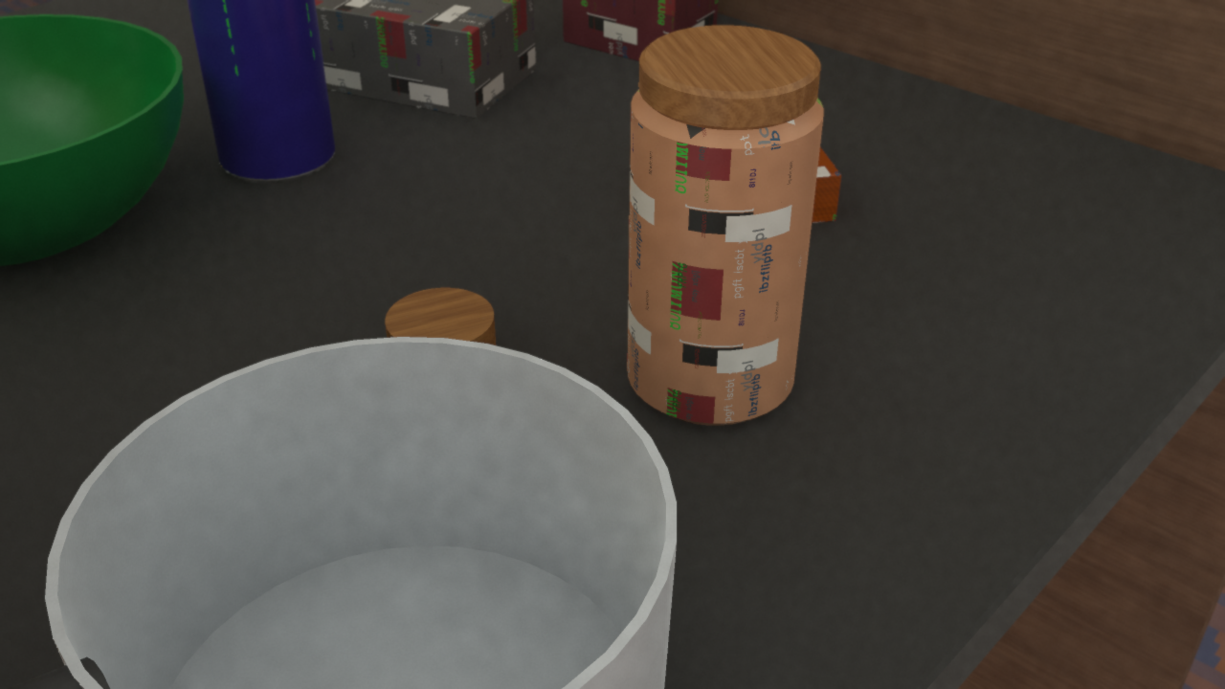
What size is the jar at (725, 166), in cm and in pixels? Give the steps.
Real size: about 16.2 cm
Endpoints: (722, 425), (728, 25)
Size in the image = sqrt((728 - 722)^2 + (425 - 25)^2) = 400 px
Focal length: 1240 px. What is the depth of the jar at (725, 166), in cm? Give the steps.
Distance from the camera = focal length * real size / size in the image = 1240 * 16.2 / 400 = 50.2 cm
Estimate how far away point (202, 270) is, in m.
0.627
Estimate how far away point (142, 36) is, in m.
0.682
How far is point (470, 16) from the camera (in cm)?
76.3
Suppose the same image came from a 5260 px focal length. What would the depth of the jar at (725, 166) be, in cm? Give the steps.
Distance from the camera = focal length * real size / size in the image = 5260 * 16.2 / 400 = 213.0 cm
